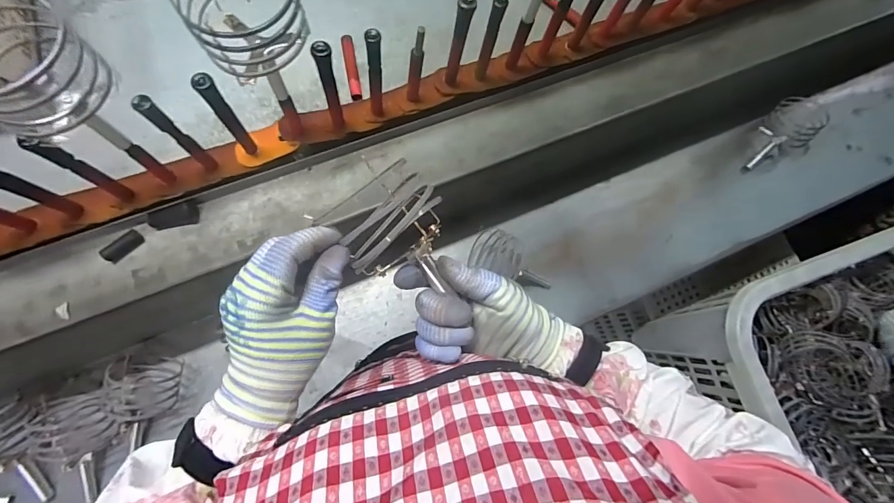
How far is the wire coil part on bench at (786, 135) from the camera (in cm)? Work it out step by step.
Edges: (743, 172), (818, 102)
Real span ≈ 19.6 cm
Apparent span = √((818 − 743)² + (172 − 102)²) = 103 px
Focal length ≈ 420 px
Depth = focal length × real span / apparent span = 420 × 19.6 / 103 = 79.9 cm
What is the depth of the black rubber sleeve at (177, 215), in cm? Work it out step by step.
Edges: (146, 220), (200, 211)
Real span ≈ 6.6 cm
Apparent span = √((200 − 146)² + (220 − 211)²) = 55 px
Depth = focal length × real span / apparent span = 420 × 6.6 / 55 = 50.4 cm
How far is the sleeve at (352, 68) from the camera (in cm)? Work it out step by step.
Edges: (345, 35), (357, 100)
Real span ≈ 9.4 cm
Apparent span = √((357 − 345)² + (100 − 35)²) = 66 px
Depth = focal length × real span / apparent span = 420 × 9.4 / 66 = 59.8 cm
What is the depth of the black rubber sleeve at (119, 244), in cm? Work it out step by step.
Edges: (104, 259), (140, 233)
Real span ≈ 5.4 cm
Apparent span = √((140 − 104)² + (259 − 233)²) = 44 px
Depth = focal length × real span / apparent span = 420 × 5.4 / 44 = 51.5 cm
